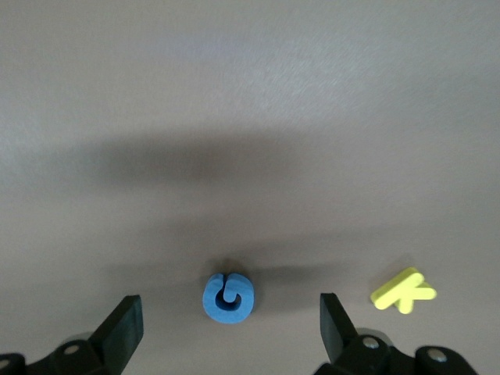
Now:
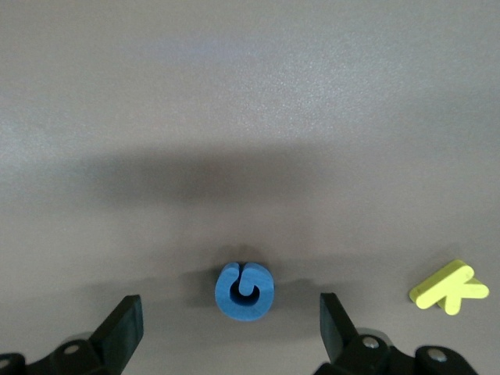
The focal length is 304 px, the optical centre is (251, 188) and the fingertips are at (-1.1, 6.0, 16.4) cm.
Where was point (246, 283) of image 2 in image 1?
[230, 292]
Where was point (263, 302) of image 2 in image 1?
[245, 307]
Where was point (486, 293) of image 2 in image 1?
[433, 295]
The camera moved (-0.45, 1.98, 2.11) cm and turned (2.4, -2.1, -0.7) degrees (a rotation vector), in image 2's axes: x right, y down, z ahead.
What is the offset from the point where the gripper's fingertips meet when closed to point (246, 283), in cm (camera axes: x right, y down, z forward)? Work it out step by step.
In image 1: (230, 292)
Lens distortion: small
Corrected for the turn = (230, 292) rotated by (-2.4, 2.1, 0.7) degrees = (240, 306)
Shift in y = 306 - 283 = 23 px
Pixels from centre = 306 - 188 = 118 px
Depth = (focal length * move down - pixels from centre * move ahead) / shift = (304 * 1.98 - 118 * 2.11) / 23 = (601.92 - 248.98) / 23 = 352.94 / 23 = 15.3 cm
Right of the camera = (x - centre x) * depth / focal length = (246 - 251) * 15.3 / 304 = -0.3 cm
Down from the camera = (y - centre y) * depth / focal length = (283 - 188) * 15.3 / 304 = 4.8 cm
From the fingertips = (right, down, depth) - fingertips = (-0.3, 4.8, 15.3) - (-1.1, 6.0, 16.4) = (0.8, -1.2, -1.1) cm
Between the fingers? maybe
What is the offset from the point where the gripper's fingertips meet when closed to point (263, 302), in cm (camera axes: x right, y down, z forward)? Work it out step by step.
In image 1: (245, 307)
Lens distortion: small
Corrected for the turn = (245, 307) rotated by (-2.4, 2.1, 0.7) degrees = (255, 322)
Shift in y = 322 - 302 = 20 px
Pixels from centre = 322 - 188 = 134 px
Depth = (focal length * move down - pixels from centre * move ahead) / shift = (304 * 1.98 - 134 * 2.11) / 20 = (601.92 - 282.74) / 20 = 319.18 / 20 = 16.0 cm
Right of the camera = (x - centre x) * depth / focal length = (263 - 251) * 16.0 / 304 = 0.6 cm
Down from the camera = (y - centre y) * depth / focal length = (302 - 188) * 16.0 / 304 = 6.0 cm
From the fingertips = (right, down, depth) - fingertips = (0.6, 6.0, 16.0) - (-1.1, 6.0, 16.4) = (1.7, 0.0, -0.4) cm
Between the fingers? yes
